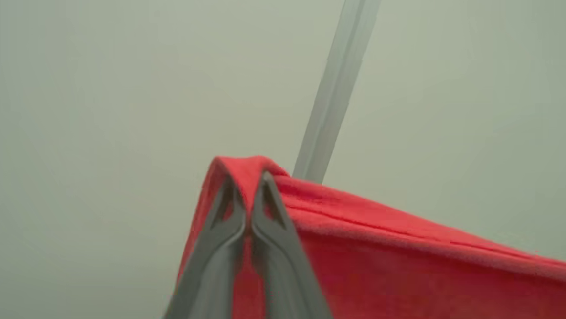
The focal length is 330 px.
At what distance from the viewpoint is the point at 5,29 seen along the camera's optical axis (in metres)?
0.287

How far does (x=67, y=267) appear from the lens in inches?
15.49

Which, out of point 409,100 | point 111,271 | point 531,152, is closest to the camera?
point 111,271

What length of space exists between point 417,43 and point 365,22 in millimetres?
90

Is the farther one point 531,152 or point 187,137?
point 531,152

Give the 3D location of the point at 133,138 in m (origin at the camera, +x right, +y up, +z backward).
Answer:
(-0.183, 0.026, -0.380)

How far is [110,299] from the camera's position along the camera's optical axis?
1.424ft

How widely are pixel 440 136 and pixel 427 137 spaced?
28 mm

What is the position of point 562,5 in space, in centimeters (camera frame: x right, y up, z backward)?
(45.3, 25.2, -57.2)

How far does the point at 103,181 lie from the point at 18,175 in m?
0.095

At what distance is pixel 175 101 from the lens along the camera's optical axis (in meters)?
0.385

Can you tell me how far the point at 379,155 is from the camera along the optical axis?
1.782 ft

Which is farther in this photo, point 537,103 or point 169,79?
point 537,103

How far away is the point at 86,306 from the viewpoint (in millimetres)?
422

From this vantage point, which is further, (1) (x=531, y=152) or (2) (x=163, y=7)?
(1) (x=531, y=152)

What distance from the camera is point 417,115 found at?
540mm

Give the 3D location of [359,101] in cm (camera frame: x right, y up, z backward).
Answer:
(10.9, 8.5, -49.3)

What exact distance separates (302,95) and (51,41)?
0.305 metres

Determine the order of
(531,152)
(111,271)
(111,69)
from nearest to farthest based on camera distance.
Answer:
1. (111,69)
2. (111,271)
3. (531,152)

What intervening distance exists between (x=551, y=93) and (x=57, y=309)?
886 mm

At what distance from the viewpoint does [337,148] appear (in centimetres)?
50.8

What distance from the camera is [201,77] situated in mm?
388

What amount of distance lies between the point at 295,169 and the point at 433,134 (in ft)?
0.808
